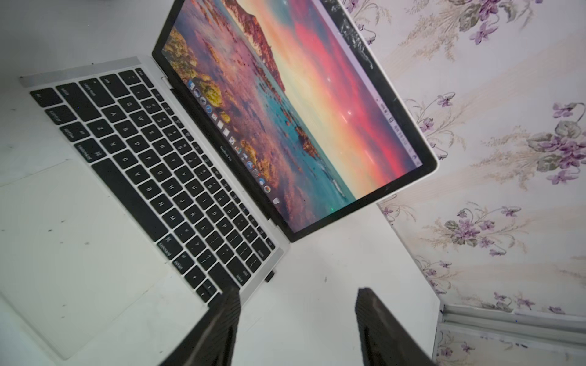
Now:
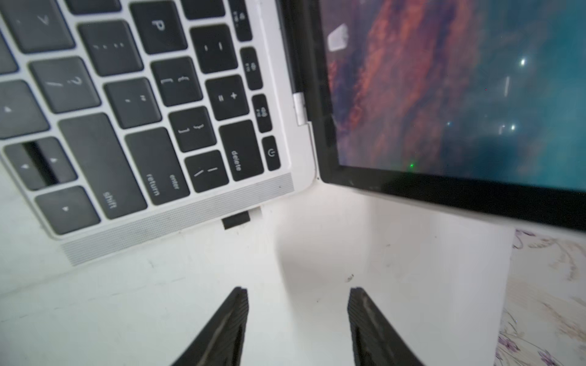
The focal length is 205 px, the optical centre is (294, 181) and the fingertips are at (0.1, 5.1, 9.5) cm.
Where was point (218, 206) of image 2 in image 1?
[262, 274]
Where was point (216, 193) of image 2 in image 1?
[259, 269]
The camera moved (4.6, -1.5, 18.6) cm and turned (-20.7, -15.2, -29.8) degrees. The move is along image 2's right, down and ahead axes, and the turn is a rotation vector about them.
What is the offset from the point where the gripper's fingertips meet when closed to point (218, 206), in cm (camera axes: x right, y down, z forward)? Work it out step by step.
In image 1: (262, 274)
Lens distortion: small, but non-square pixels can throw off triangulation
Depth by eye ≈ 10.9 cm
Right of the camera = (x - centre x) × depth / focal length = (218 - 294) × 10.9 / 205 = -4.0 cm
Down from the camera = (y - centre y) × depth / focal length = (206 - 181) × 10.9 / 205 = 1.3 cm
Offset = (right, down, depth) - fingertips = (-4.0, 1.3, 10.9) - (0.1, 5.1, 9.5) = (-4.1, -3.8, 1.4) cm
Would the fingertips close on that exact spot? no
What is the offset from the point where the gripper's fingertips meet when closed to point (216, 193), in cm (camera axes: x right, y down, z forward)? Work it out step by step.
In image 1: (259, 269)
Lens distortion: small, but non-square pixels can throw off triangulation
Depth by eye ≈ 10.7 cm
Right of the camera = (x - centre x) × depth / focal length = (216 - 294) × 10.7 / 205 = -4.1 cm
Down from the camera = (y - centre y) × depth / focal length = (193 - 181) × 10.7 / 205 = 0.6 cm
Offset = (right, down, depth) - fingertips = (-4.1, 0.6, 10.7) - (0.1, 5.1, 9.5) = (-4.2, -4.5, 1.2) cm
Would the fingertips close on that exact spot? no
